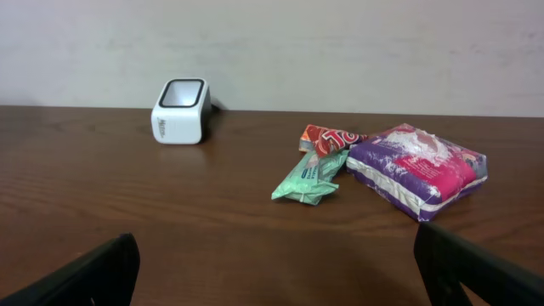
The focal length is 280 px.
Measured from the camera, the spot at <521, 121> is 565 mm away.
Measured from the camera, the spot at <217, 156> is 465 mm away.
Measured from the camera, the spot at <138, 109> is 652 mm away.
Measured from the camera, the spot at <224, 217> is 345 mm away.
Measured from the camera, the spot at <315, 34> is 537 mm away.
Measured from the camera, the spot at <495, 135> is 514 mm away.
